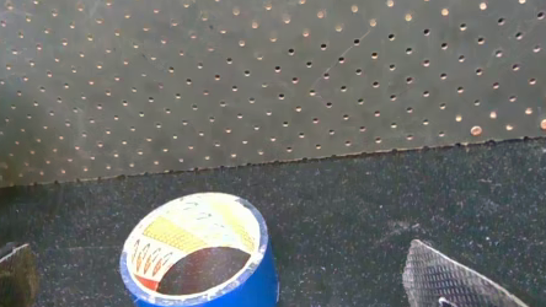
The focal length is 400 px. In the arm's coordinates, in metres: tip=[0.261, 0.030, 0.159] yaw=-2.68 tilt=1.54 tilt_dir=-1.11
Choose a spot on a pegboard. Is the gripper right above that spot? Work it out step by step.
Pegboard: at (294, 30)
Where the gripper would land: below the picture
Offset right in the picture: about 0.050 m
Offset up in the picture: about 0.243 m
Picture right, in the arm's axes = (cos(yaw), sin(yaw)) = (cos(-2.68), sin(-2.68)) = (-0.895, -0.445)
Picture up, in the arm's axes = (-sin(yaw), cos(yaw)) = (0.445, -0.895)
Move = offset right * picture right + offset up * picture up = 0.050 * (-0.895, -0.445) + 0.243 * (0.445, -0.895) = (0.063, -0.240) m
Goal = tip + move = (0.261, 0.030) + (0.063, -0.240) = (0.324, -0.210) m
Length of the move = sqrt(0.063^2 + (-0.240)^2) = 0.248 m
Lined up (within 0.02 m)? 0.248 >= 0.02, so no
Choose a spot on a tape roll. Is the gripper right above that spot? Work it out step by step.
Tape roll: at (196, 263)
Where the gripper would land: below the picture
Offset right in the picture: about -0.050 m
Offset up in the picture: about 0.128 m
Picture right, in the arm's axes = (cos(yaw), sin(yaw)) = (cos(-2.68), sin(-2.68)) = (-0.895, -0.445)
Picture up, in the arm's axes = (-sin(yaw), cos(yaw)) = (0.445, -0.895)
Move = offset right * picture right + offset up * picture up = -0.050 * (-0.895, -0.445) + 0.128 * (0.445, -0.895) = (0.102, -0.092) m
Goal = tip + move = (0.261, 0.030) + (0.102, -0.092) = (0.363, -0.062) m
Length of the move = sqrt(0.102^2 + (-0.092)^2) = 0.137 m
Lined up (within 0.02 m)? 0.137 >= 0.02, so no
